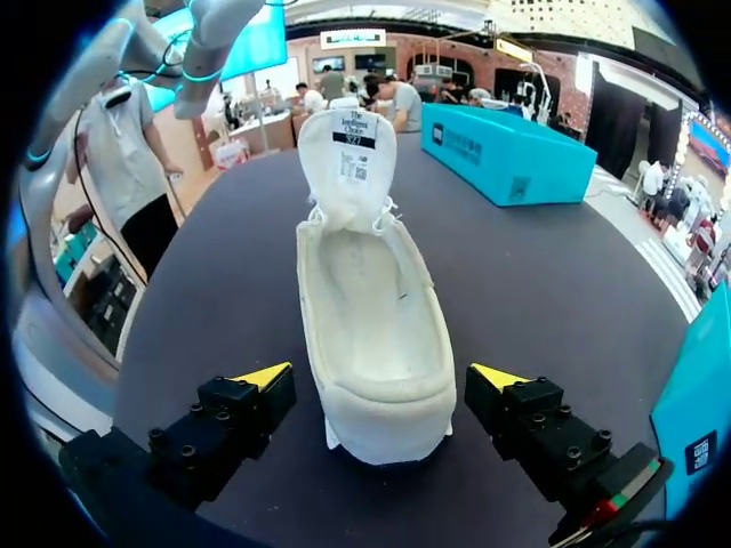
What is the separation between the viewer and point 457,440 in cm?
14.7

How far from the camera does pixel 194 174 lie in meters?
2.837

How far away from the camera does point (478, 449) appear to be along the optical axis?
0.140 meters

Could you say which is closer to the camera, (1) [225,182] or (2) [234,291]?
(2) [234,291]

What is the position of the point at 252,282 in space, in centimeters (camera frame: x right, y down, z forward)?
(-16.0, 0.2, 27.0)

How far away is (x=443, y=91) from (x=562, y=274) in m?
5.128

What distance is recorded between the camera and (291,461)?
5.41 inches

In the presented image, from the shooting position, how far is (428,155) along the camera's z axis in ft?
1.841

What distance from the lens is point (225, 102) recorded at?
2620 mm

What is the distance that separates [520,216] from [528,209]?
0.142ft

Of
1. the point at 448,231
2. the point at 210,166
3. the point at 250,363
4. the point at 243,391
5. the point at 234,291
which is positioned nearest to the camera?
the point at 243,391

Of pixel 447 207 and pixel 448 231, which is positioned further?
pixel 447 207

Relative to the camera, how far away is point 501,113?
546 mm

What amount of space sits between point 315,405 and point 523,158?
43.7cm

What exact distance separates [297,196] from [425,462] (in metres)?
0.453

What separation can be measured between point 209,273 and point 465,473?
382mm

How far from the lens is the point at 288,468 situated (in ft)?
0.436

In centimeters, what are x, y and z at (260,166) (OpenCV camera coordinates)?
(-36.8, -35.2, 61.1)

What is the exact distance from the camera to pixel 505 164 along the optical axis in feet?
1.064

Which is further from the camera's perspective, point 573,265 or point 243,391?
point 573,265

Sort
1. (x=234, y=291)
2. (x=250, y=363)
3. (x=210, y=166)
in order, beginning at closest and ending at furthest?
(x=250, y=363) → (x=234, y=291) → (x=210, y=166)

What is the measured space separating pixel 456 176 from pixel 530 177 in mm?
169

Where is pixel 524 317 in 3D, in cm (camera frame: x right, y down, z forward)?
(15.1, 3.9, 21.9)
